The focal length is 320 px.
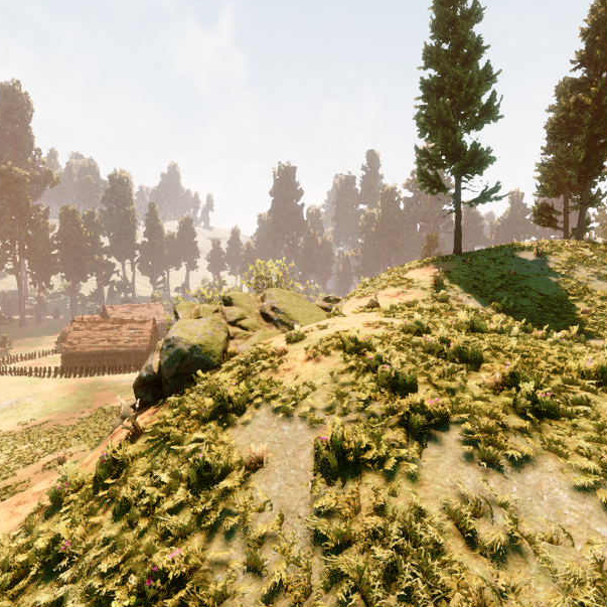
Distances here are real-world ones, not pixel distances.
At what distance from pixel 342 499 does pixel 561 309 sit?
1302 centimetres

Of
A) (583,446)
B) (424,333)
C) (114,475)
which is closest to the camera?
(583,446)

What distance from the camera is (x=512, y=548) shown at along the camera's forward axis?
3.04 m

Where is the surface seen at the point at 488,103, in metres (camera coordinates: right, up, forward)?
(10.01, 10.80, 17.27)

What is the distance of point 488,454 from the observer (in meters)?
3.87

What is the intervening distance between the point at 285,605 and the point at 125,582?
2.05 meters

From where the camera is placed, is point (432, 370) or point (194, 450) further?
point (432, 370)

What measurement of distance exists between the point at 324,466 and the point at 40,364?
65.6 meters

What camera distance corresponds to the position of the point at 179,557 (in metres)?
3.75

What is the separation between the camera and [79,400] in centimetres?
3421

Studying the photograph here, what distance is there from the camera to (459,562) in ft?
9.96

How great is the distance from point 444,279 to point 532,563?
1360 cm

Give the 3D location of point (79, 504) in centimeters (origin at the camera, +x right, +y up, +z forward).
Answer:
(-370, -332, 535)

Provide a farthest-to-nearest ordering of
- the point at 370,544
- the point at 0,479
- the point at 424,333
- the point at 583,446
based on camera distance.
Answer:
1. the point at 0,479
2. the point at 424,333
3. the point at 583,446
4. the point at 370,544

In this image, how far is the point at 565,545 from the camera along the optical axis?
2.98 metres

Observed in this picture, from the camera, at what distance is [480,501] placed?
3.49 m

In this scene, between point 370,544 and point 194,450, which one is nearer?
point 370,544

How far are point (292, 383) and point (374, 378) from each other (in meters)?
1.57

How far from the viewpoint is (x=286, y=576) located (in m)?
3.20

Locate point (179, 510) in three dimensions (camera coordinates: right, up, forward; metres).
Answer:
(-1.67, -2.80, 4.36)

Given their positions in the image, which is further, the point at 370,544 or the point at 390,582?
the point at 370,544

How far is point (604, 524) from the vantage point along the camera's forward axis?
121 inches

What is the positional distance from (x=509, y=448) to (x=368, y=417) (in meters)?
1.83
